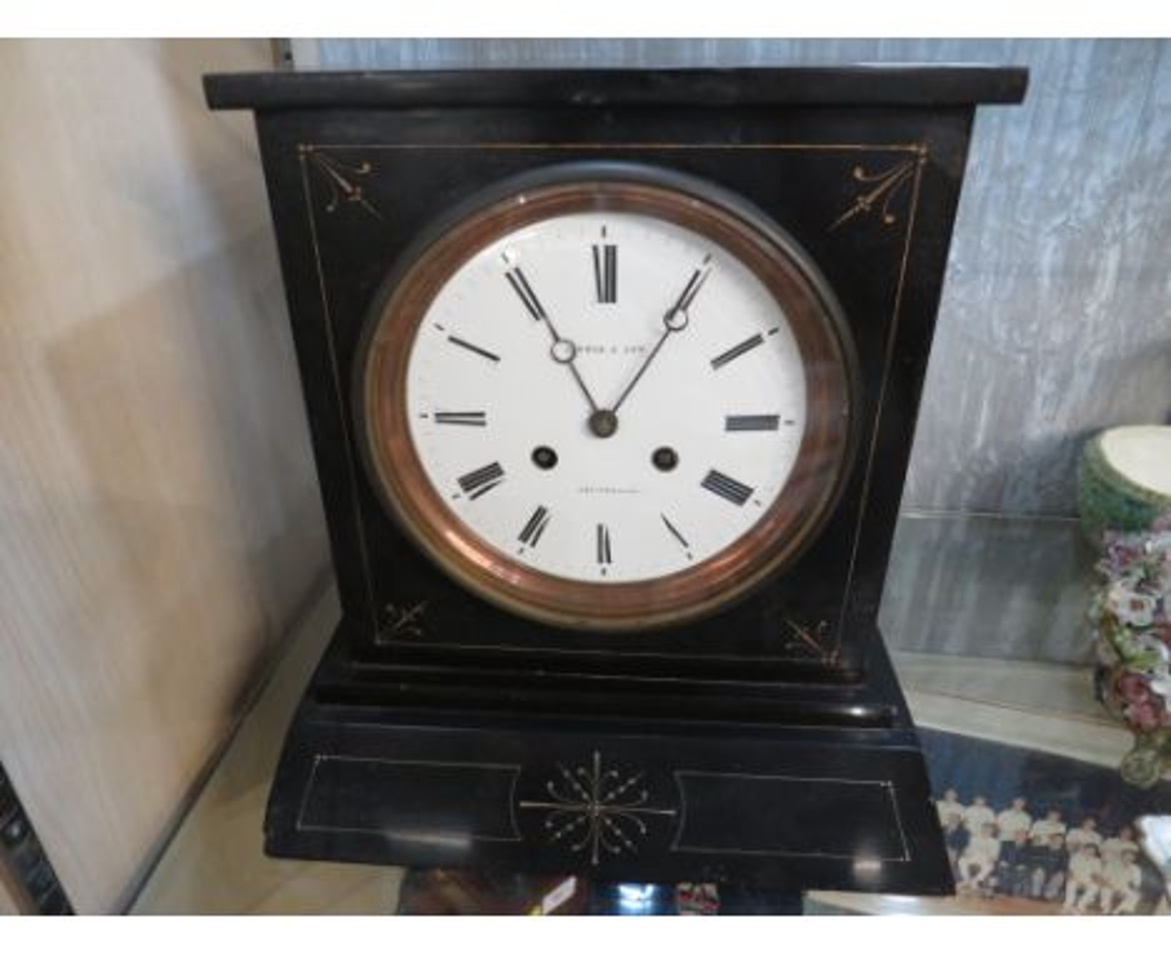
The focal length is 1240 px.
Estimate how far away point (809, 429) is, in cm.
40.0
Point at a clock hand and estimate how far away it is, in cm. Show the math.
Position in the image: (669, 326)
Endpoints: (614, 414), (709, 256)
Span in the image = √((709 - 614)² + (414 - 256)²) = 184 px
True span ≈ 5.7 cm
Distance = focal length · true span / span in the image = 1240 · 5.7 / 184 = 38.4 cm
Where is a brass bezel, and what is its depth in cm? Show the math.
Position in the image: (611, 596)
Endpoints: (361, 421), (851, 401)
Span in the image = √((851 - 361)² + (421 - 401)²) = 490 px
True span ≈ 16.0 cm
Distance = focal length · true span / span in the image = 1240 · 16.0 / 490 = 40.5 cm
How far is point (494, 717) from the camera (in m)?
0.450
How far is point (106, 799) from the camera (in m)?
0.433
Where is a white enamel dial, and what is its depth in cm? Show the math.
Position in the image: (601, 371)
Endpoints: (406, 366), (801, 426)
Span in the image = √((801 - 406)² + (426 - 366)²) = 400 px
True span ≈ 12.9 cm
Distance = focal length · true span / span in the image = 1240 · 12.9 / 400 = 40.0 cm
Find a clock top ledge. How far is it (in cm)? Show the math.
Position in the image: (624, 88)
Endpoints: (211, 88), (1022, 88)
Span in the image = 1022 - 211 = 811 px
True span ≈ 23.3 cm
Distance = focal length · true span / span in the image = 1240 · 23.3 / 811 = 35.6 cm
